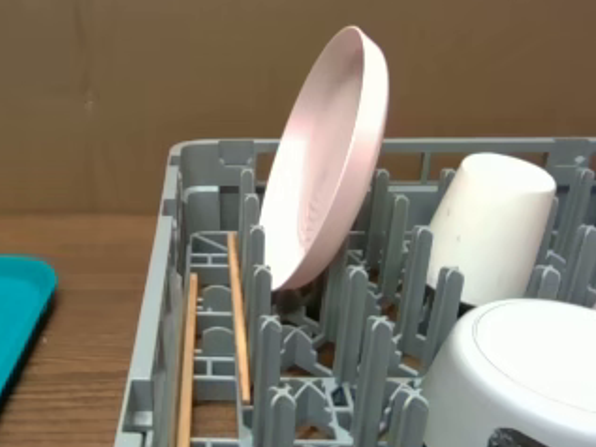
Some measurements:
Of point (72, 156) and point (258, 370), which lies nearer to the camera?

point (258, 370)

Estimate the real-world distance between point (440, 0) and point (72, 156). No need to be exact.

15 inches

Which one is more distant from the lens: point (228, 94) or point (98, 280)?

point (228, 94)

